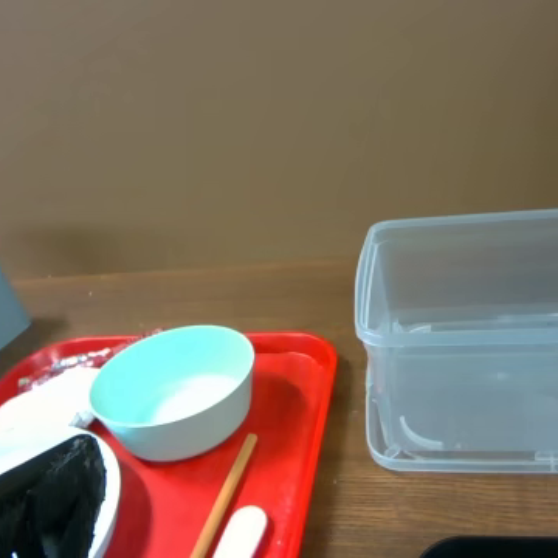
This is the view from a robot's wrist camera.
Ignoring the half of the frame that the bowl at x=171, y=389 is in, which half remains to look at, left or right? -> right
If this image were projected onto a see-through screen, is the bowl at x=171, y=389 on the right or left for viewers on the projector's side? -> left
